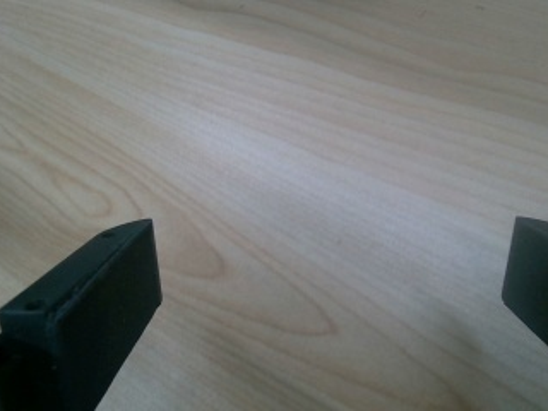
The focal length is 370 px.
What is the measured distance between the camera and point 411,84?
0.16 m

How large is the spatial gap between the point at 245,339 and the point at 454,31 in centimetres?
17.4

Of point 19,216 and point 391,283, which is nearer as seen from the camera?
point 391,283

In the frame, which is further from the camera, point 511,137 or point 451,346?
point 511,137

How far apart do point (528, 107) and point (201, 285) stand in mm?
152

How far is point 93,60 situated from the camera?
0.623 ft

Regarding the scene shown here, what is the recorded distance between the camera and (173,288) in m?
0.13

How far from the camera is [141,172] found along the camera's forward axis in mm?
153

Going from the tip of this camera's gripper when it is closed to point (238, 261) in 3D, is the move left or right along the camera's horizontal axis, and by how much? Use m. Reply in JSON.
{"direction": "left", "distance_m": 0.027}

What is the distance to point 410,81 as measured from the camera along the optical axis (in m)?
0.17

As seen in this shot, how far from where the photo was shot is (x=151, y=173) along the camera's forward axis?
0.500 ft

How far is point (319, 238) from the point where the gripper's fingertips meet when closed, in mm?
21

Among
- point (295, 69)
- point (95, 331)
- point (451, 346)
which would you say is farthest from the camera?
point (295, 69)

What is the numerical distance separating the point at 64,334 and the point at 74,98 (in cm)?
15.0

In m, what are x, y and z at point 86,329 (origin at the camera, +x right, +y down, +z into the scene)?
(-0.031, 0.021, 0.064)

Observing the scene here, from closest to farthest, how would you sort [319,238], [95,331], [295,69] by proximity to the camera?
[95,331], [319,238], [295,69]

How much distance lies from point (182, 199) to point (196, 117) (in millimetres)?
42

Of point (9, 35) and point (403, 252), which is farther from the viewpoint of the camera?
point (9, 35)

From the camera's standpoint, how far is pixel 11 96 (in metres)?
0.18

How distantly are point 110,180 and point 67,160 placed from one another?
0.078 ft

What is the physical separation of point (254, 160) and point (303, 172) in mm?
21

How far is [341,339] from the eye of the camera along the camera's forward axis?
114mm

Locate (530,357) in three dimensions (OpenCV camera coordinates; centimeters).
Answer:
(7.7, 4.5, 10.6)

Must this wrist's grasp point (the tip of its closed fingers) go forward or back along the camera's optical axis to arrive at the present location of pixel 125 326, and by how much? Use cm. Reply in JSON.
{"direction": "back", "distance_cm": 3.6}

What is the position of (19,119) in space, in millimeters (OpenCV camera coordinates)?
(-115, -39, 174)

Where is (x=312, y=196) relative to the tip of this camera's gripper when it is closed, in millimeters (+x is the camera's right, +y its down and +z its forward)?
(-1, -10, 29)

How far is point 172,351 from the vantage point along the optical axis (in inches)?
4.63
